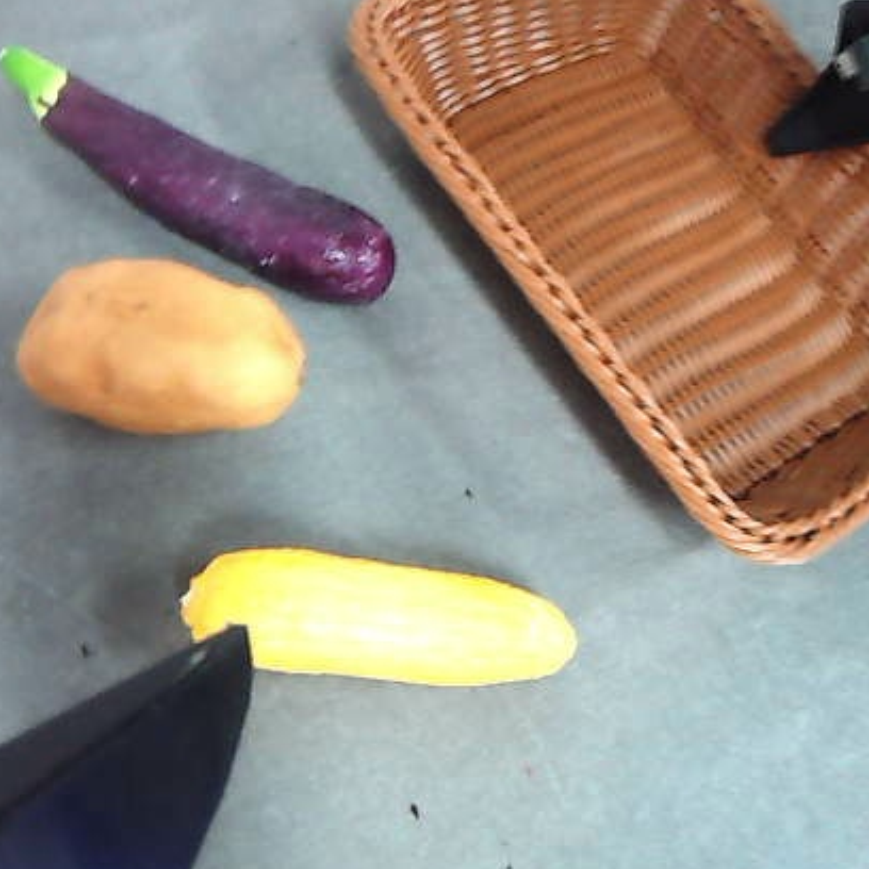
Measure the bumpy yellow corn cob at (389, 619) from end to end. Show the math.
Physical size ≈ 13.5 cm
Edge pixels: (182, 601), (574, 635)
Size in the image = √((574 - 182)² + (635 - 601)²) = 393 px
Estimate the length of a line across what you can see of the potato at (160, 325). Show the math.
Physical size ≈ 6.0 cm
Edge pixels: (160, 260), (160, 433)
Size in the image = 433 - 260 = 173 px
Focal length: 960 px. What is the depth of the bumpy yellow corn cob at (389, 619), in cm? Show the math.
Distance from the camera = focal length × physical size / size in the image = 960 × 13.5 / 393 = 33.0 cm
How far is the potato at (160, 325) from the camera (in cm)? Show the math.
Distance from the camera = focal length × physical size / size in the image = 960 × 6.0 / 173 = 33.3 cm
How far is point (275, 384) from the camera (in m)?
0.344
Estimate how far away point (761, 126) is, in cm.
48.9
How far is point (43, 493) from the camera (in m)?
0.348
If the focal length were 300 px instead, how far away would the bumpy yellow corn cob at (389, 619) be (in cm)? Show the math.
Distance from the camera = focal length × physical size / size in the image = 300 × 13.5 / 393 = 10.3 cm
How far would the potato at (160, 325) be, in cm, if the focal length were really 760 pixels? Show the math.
Distance from the camera = focal length × physical size / size in the image = 760 × 6.0 / 173 = 26.4 cm
